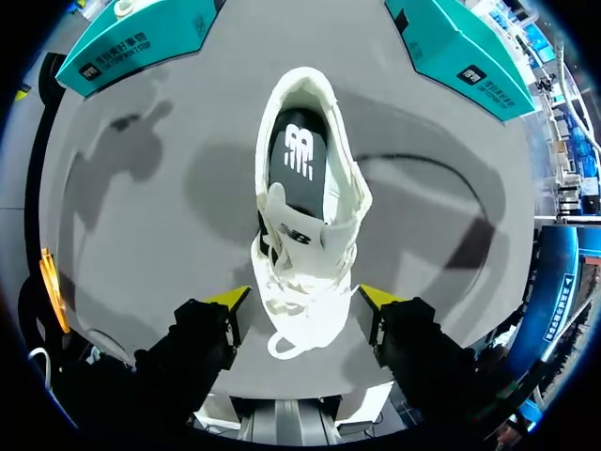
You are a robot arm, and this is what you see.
With point <283, 145> as zero, what's the depth of point <236, 215>?
(A) 40 millimetres
(B) 24 millimetres
(A) 40 millimetres
Depth reading at the dark insole at <301, 154>?
(A) 201 millimetres
(B) 385 millimetres
(C) 55 millimetres
(D) 105 millimetres
(A) 201 millimetres
Let me know the depth of point <293, 138>.
(A) 197 millimetres
(B) 102 millimetres
(C) 382 millimetres
(A) 197 millimetres
Range to point <377, 175>?
(A) 169 millimetres
(B) 388 millimetres
(C) 589 millimetres
(D) 256 millimetres
(D) 256 millimetres
